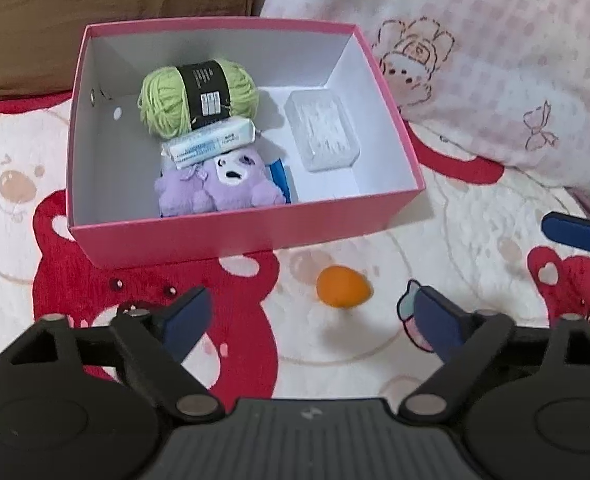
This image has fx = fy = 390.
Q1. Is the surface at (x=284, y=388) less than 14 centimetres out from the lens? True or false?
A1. False.

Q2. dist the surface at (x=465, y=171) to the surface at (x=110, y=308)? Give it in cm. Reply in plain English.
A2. distance from the surface at (x=465, y=171) to the surface at (x=110, y=308) is roughly 43.7 centimetres

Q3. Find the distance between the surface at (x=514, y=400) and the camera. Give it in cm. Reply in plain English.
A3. Looking through the camera, the surface at (x=514, y=400) is about 5.4 centimetres away.

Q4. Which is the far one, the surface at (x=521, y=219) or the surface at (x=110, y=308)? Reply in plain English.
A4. Measured from the camera, the farther of the surface at (x=521, y=219) and the surface at (x=110, y=308) is the surface at (x=521, y=219).

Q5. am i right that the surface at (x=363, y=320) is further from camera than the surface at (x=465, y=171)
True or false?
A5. False.

